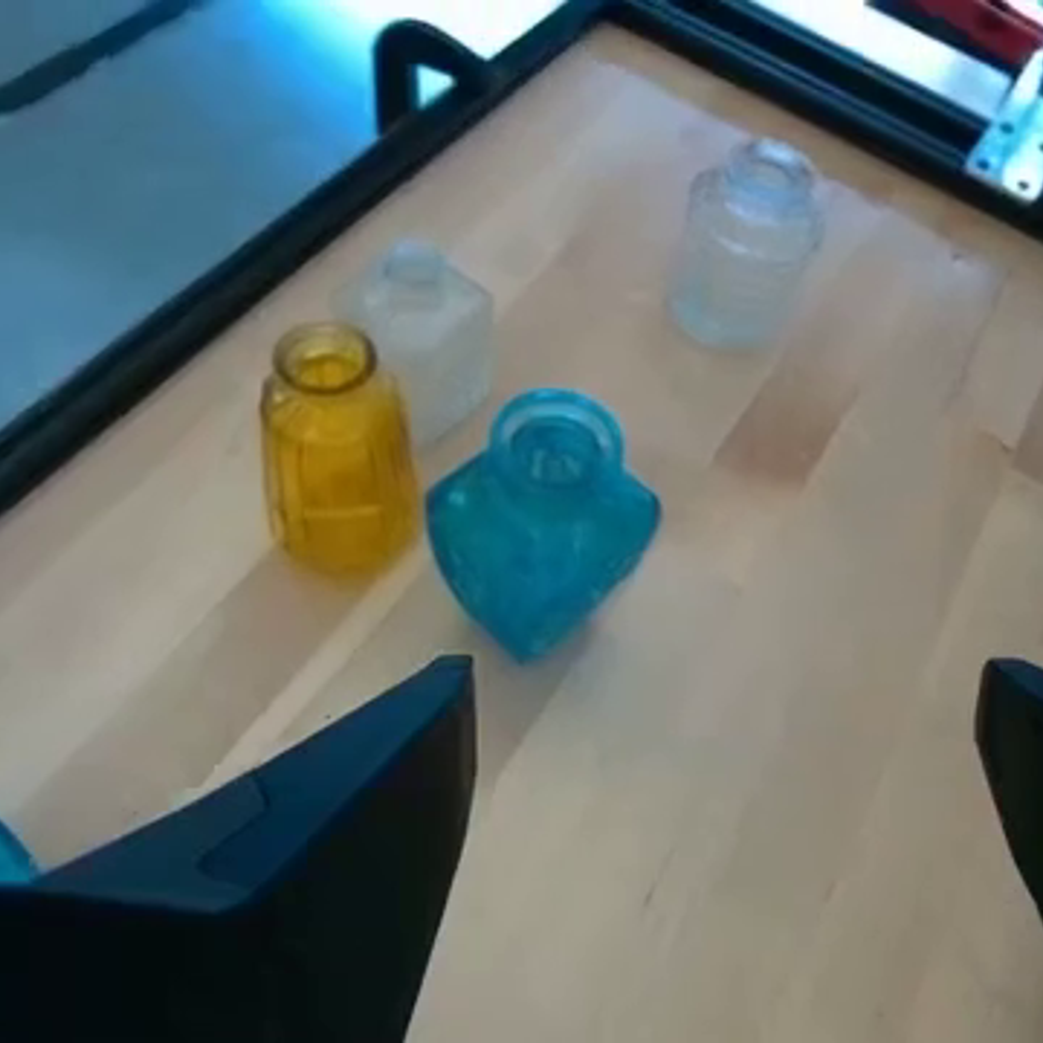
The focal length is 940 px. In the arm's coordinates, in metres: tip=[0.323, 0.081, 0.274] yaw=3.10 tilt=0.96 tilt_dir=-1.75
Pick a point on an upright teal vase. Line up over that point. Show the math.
Upright teal vase: at (546, 522)
Spot straight below the gripper: (516, 1012)
Gap right in the image: about -0.009 m (measured in the arm's xy plane; from this camera angle, the point appears right of the landing spot)
Gap up in the image: about 0.144 m
Image right, in the arm's axes = (cos(yaw), sin(yaw)) = (cos(3.10), sin(3.10)) = (-0.999, 0.042)
Image up, in the arm's axes = (-sin(yaw), cos(yaw)) = (-0.042, -0.999)
Move = gap right * image right + gap up * image up = -0.009 * (-0.999, 0.042) + 0.144 * (-0.042, -0.999) = (0.003, -0.144) m
Target = tip + move = (0.323, 0.081) + (0.003, -0.144) = (0.326, -0.063) m
Distance to move = sqrt(0.003^2 + (-0.144)^2) = 0.144 m
Lined up before moving (within 0.02 m)? 0.144 >= 0.02, so no
